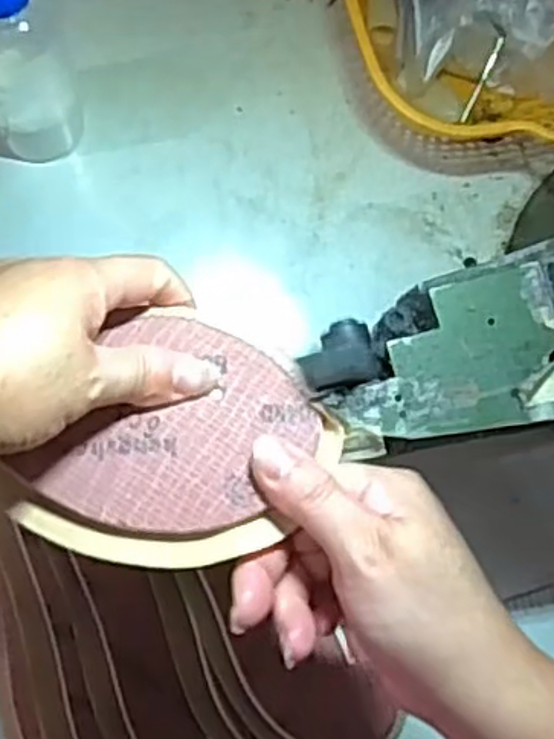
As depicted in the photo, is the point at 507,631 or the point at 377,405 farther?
the point at 377,405

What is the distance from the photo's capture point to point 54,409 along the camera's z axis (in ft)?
1.006

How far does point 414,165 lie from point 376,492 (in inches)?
11.94

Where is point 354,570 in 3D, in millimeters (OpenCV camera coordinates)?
(28, 71, 332)

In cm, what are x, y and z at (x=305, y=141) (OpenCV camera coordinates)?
(1.9, -14.9, 57.9)

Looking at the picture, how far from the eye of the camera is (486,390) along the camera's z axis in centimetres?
38.6

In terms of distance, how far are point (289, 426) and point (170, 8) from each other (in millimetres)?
348

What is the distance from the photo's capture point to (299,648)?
351 mm

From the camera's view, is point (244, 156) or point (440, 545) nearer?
point (440, 545)

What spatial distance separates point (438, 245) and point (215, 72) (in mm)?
185

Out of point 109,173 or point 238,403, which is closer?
point 238,403

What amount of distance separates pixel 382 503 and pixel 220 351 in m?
0.088

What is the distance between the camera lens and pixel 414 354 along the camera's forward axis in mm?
384

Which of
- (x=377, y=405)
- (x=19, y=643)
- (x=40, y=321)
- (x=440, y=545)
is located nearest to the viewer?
(x=40, y=321)

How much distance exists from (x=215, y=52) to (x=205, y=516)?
0.349m

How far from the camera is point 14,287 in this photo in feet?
1.010

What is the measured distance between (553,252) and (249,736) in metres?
0.293

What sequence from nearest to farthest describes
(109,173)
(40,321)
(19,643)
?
(40,321), (19,643), (109,173)

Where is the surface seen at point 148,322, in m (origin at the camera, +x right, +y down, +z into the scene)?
(-0.053, -0.019, 0.371)

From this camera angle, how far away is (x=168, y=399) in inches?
13.95

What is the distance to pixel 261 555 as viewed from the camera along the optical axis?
0.359m

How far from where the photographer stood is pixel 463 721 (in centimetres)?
33.1

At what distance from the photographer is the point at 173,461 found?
356 mm
